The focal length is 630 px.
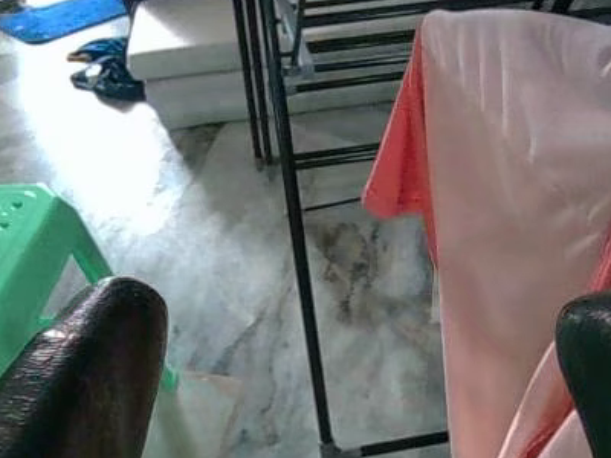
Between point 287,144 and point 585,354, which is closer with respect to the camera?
point 585,354

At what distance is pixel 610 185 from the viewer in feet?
0.849

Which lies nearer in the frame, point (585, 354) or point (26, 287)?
point (585, 354)

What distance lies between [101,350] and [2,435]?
1.8 cm

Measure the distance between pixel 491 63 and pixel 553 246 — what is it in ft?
0.316

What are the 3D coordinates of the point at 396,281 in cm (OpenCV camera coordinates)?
(17.9, 10.5, 121.7)

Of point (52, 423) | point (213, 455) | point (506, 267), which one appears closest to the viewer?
point (52, 423)

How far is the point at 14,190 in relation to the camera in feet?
2.486

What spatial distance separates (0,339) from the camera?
0.592 metres

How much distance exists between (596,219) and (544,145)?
0.041m

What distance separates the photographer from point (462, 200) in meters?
0.374

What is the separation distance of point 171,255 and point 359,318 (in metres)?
0.431

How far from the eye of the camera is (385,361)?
1.058 m

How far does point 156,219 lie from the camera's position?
1422mm

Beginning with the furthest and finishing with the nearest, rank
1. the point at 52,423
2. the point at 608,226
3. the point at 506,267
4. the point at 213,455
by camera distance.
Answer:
the point at 213,455 > the point at 506,267 > the point at 608,226 > the point at 52,423

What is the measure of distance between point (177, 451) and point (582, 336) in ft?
3.087

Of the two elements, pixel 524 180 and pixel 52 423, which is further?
pixel 524 180

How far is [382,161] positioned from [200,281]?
2.701ft

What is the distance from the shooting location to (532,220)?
31.5 centimetres

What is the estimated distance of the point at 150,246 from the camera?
1.345 metres

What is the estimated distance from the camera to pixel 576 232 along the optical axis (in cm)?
28.7

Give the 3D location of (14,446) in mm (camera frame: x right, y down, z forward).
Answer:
(-28, 21, 59)

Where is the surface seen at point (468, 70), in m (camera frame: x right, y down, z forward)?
(0.086, -0.083, 0.335)
